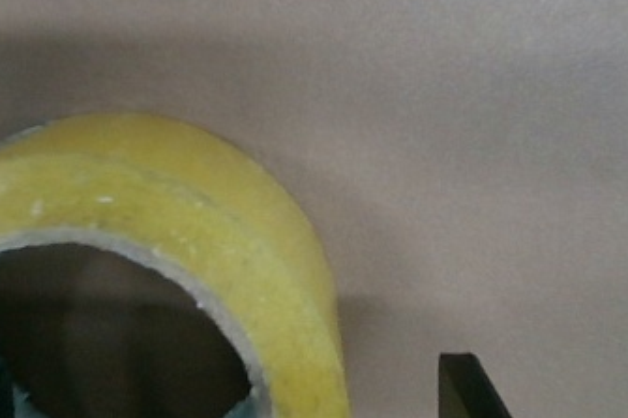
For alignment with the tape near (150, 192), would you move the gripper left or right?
Horizontally, the tape near (150, 192) is offset from the gripper to the left.
